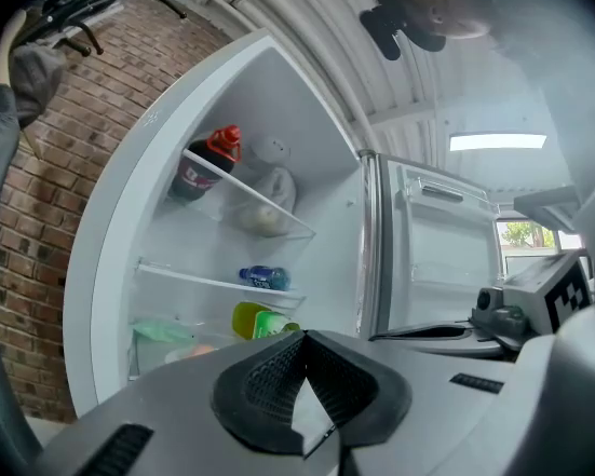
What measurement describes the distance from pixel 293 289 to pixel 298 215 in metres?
0.256

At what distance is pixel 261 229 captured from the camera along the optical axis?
565 millimetres

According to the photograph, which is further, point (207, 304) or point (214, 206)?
point (214, 206)

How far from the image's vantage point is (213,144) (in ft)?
0.832

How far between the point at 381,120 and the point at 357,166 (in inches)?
58.26

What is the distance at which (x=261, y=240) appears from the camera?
65.0cm

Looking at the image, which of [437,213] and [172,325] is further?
[437,213]

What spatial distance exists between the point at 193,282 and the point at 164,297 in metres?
0.098

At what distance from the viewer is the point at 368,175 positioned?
45.8 cm

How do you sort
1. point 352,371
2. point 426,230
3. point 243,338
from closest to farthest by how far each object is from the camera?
point 352,371
point 426,230
point 243,338

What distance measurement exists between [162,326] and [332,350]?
0.414 meters

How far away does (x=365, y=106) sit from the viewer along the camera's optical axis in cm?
140.0

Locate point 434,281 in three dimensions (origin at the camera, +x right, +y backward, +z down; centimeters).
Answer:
(32.4, -30.3, 9.9)

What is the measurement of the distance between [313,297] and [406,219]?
0.326m

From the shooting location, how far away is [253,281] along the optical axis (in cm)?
50.5

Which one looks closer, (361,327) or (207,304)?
(361,327)

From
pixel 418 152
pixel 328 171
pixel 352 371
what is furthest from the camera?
pixel 418 152

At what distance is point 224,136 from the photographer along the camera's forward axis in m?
0.249

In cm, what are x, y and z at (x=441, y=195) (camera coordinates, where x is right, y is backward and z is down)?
(37.3, -33.3, -11.7)

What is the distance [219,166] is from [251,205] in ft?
0.769

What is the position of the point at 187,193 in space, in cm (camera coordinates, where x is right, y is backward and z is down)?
(-29.1, -38.4, -12.0)

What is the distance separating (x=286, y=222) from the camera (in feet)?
1.775

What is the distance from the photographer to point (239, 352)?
0.067m
